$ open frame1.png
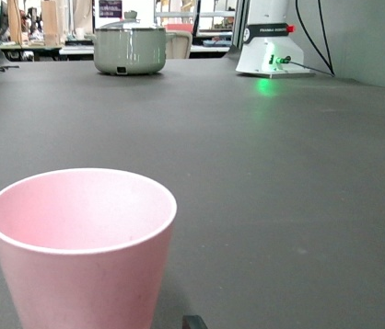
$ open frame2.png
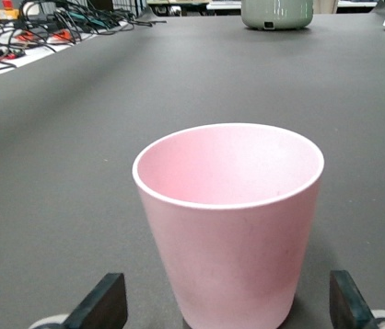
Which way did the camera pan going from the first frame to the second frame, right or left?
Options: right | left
left

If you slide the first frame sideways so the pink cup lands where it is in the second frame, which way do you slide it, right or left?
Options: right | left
right

